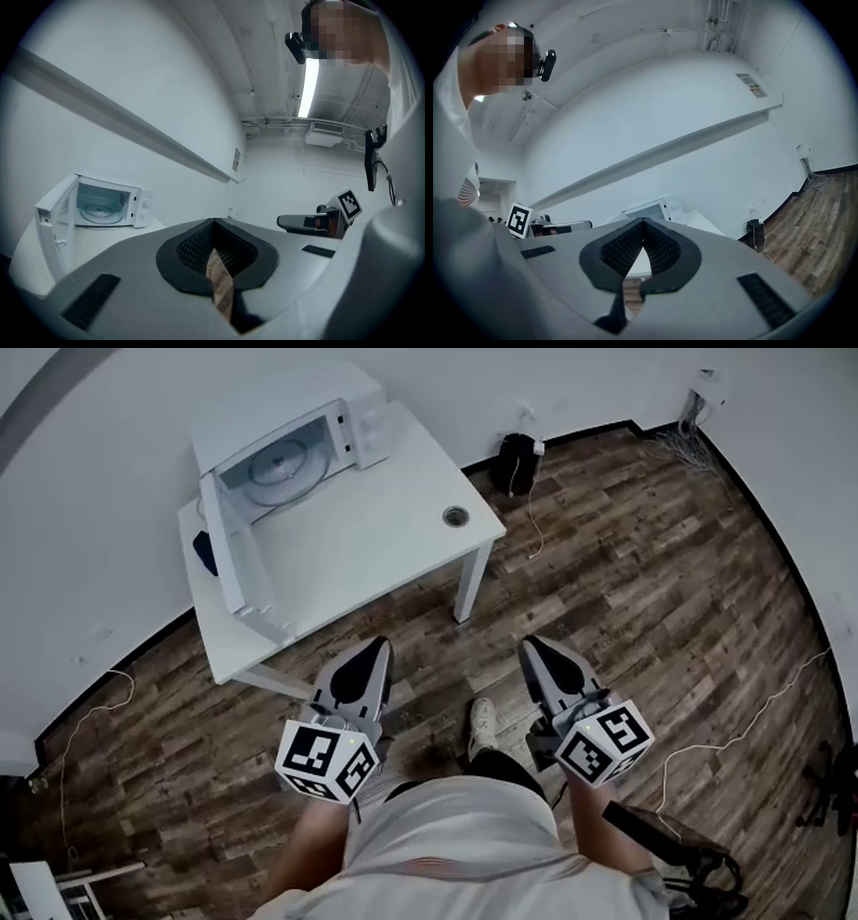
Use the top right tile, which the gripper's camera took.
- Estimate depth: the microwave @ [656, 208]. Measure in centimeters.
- Looks like 99.1 cm.
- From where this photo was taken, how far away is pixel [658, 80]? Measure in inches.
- Roughly 44.2 in from the viewpoint.
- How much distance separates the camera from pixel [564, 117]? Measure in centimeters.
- Somewhere near 139.4 cm.
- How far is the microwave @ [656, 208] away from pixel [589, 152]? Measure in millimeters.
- 1042 mm
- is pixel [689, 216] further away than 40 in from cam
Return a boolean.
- False
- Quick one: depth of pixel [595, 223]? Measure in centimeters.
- 120.1 cm or so.
